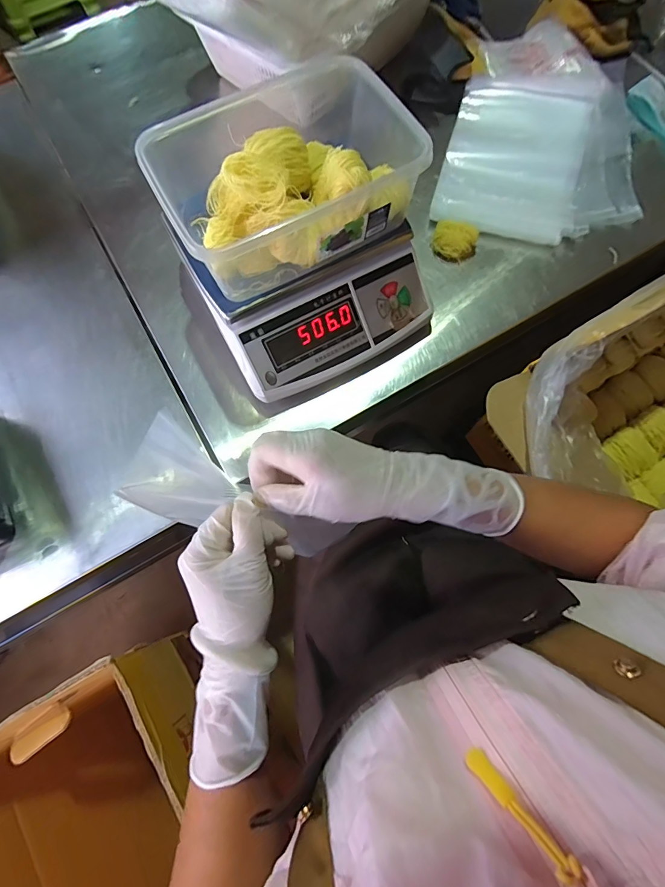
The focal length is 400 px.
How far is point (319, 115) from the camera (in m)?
0.405
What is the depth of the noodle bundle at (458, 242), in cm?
60.9
